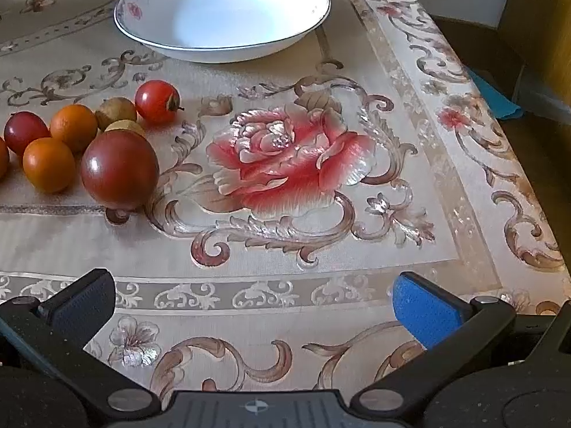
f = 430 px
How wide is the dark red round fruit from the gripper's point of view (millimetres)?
42mm
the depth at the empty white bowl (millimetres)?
383mm
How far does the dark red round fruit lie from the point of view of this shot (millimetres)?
206mm
